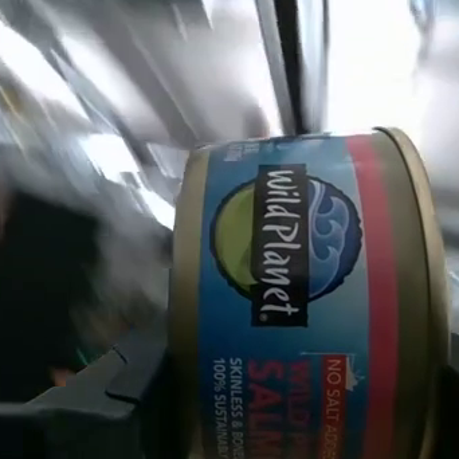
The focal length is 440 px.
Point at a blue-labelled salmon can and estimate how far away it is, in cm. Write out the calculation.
Location: (310, 330)
Opposite edges: (171, 306), (446, 306)
Size in pixels = 446 - 171 = 275 px
Physical size ~ 4.4 cm
Depth = focal length * physical size / size in pixels = 440 * 4.4 / 275 = 7.0 cm
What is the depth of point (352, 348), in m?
0.068
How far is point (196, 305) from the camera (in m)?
0.071
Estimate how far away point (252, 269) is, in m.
0.071
